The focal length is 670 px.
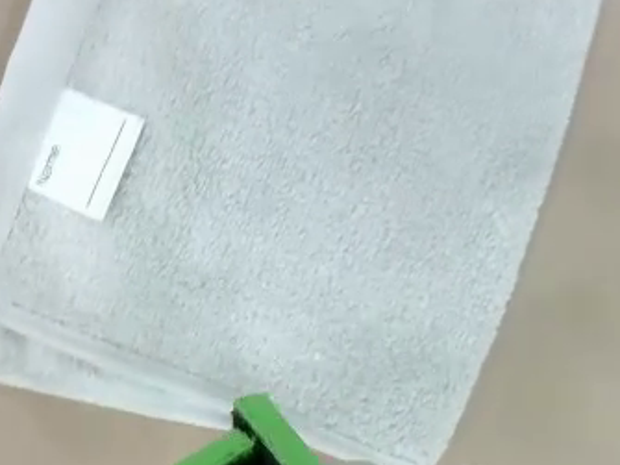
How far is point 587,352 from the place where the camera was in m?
0.234

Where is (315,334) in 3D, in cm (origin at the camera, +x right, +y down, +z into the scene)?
(0.2, 3.2, 21.1)

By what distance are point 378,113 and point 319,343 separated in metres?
0.074

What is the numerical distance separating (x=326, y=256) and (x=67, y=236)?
79 millimetres

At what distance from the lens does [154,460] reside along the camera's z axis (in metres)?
0.207

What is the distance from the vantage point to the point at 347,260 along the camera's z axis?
209 millimetres

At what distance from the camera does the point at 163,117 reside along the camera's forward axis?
19.1 centimetres

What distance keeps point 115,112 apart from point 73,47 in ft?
0.076

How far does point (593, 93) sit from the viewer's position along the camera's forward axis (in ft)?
0.717

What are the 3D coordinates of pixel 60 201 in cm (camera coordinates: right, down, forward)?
(-7.3, -0.9, 18.8)

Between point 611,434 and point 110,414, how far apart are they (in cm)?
19.1

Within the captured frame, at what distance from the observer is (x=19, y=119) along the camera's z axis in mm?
182

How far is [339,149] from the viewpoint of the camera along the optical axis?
0.203 meters

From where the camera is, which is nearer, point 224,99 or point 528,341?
point 224,99

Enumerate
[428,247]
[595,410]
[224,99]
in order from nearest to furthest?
[224,99], [428,247], [595,410]

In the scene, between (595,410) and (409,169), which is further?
(595,410)

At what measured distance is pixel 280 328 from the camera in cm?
20.8
